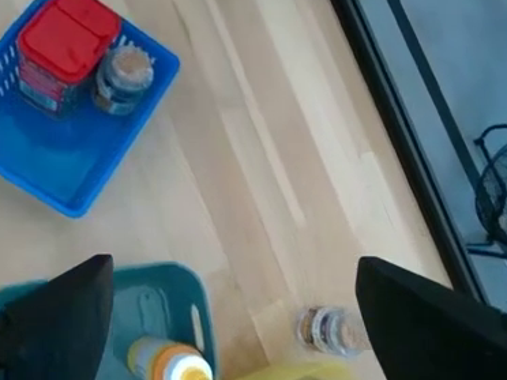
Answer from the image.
[request] Up or down in the image to point at the teal bin near (160, 296)? Reply in plain English.
[reply] The answer is down.
[request] Report the depth value at the teal bin near (160, 296). I need it in centimeters. Reply in plain English.
[reply] Looks like 36 cm.
[request] How far apart are the jaw tips and the small jar near (126, 72)? I need it in centimeters. Reply in plain English.
[reply] Looks like 25 cm.
[request] Find: distance between gripper tips and the red box near (68, 33). I need it in centimeters. Reply in plain English.
[reply] The red box near (68, 33) is 25 cm away.
[request] side-to-side offset of the teal bin near (160, 296) from fingertips
I need it in centimeters. Reply in plain English.
[reply] 4 cm left, approximately.
